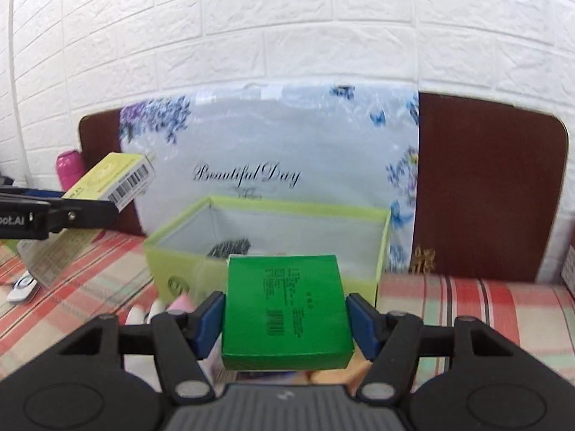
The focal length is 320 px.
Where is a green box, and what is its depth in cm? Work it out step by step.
Location: (286, 312)
Endpoints: (224, 312), (347, 312)
Apparent size = 347 - 224 = 123 px
Physical size ≈ 5.1 cm
Depth = focal length * physical size / apparent size = 320 * 5.1 / 123 = 13.3 cm
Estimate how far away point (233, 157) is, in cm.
44.4
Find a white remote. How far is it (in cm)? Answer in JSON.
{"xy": [24, 286], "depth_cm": 39.7}
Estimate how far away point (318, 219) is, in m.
0.432
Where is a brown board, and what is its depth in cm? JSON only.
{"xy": [492, 184], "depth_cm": 33.2}
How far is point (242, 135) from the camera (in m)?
0.424
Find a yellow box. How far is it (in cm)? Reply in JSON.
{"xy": [120, 182], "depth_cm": 20.1}
